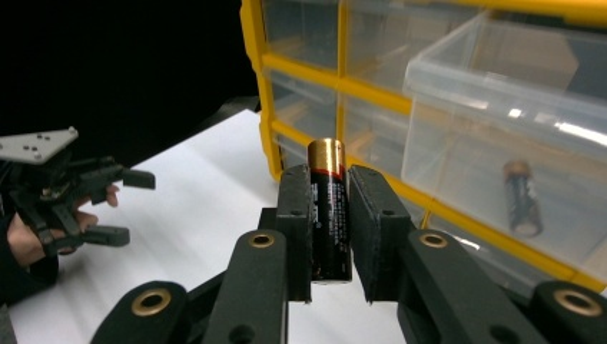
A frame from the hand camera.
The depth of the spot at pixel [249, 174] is 54.3 centimetres.
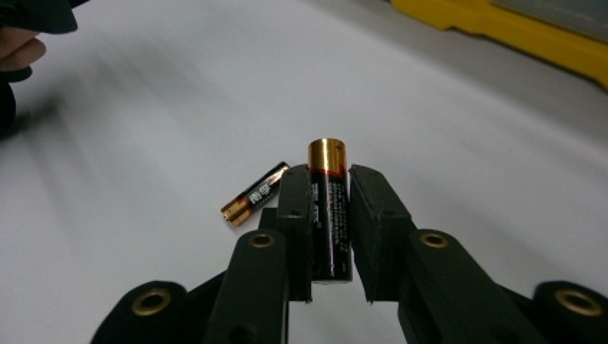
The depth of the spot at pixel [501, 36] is 22.4 centimetres.
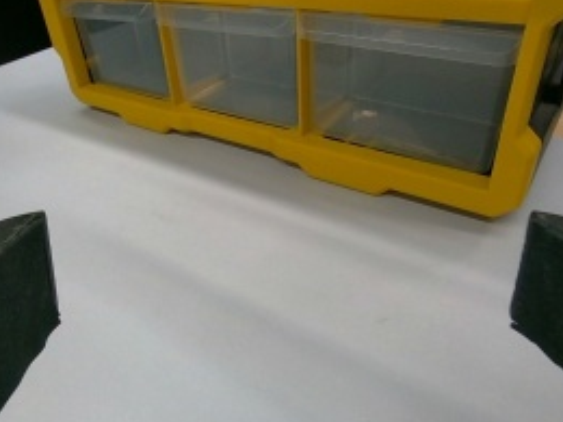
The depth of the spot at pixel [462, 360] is 19.9 centimetres.
